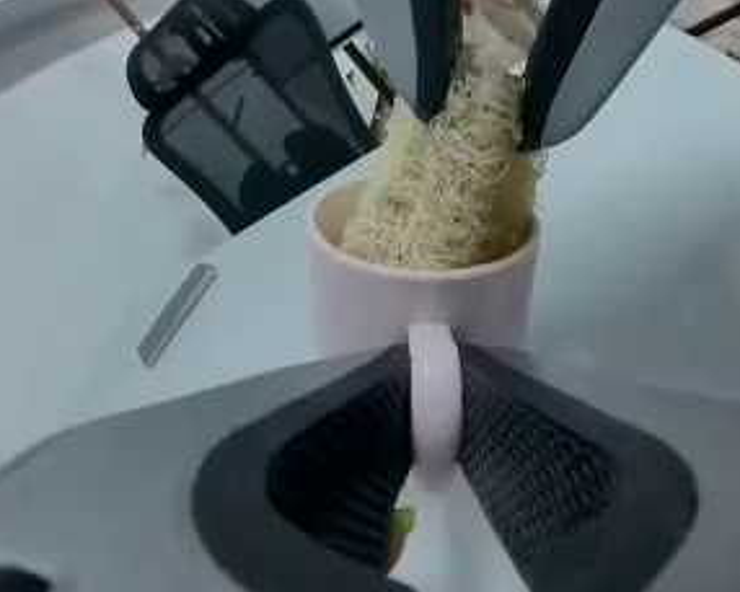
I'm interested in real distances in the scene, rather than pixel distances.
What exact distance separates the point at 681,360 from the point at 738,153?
4.49 inches

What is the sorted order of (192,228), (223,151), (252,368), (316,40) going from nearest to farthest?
1. (252,368)
2. (316,40)
3. (223,151)
4. (192,228)

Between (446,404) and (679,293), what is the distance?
0.383ft

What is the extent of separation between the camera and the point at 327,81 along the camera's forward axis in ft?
2.398

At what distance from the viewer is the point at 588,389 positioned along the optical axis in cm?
8.4

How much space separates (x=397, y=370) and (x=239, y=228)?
906 mm

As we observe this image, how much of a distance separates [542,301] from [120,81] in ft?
4.540

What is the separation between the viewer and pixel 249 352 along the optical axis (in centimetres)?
36.0

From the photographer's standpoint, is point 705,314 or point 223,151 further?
point 223,151

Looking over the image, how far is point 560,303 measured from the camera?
0.184 metres

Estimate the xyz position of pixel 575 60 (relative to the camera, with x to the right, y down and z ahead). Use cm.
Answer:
(4.9, -5.3, 7.2)

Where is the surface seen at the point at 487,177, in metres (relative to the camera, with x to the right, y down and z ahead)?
(0.031, -0.031, 0.097)

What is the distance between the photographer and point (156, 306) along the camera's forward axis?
2.084 ft

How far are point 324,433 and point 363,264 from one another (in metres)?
0.058

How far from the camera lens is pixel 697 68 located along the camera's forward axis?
0.567 ft

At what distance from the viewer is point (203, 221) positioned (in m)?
1.193

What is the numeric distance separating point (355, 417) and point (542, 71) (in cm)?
9.3

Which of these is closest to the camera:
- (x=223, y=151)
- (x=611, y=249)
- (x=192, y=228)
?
(x=611, y=249)

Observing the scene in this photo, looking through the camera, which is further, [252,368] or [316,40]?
[316,40]

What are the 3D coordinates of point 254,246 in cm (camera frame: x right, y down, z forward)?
(-14.9, -5.8, 50.7)

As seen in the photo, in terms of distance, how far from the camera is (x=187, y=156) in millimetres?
893

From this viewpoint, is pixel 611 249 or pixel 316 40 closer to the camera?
pixel 611 249

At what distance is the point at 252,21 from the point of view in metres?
0.681
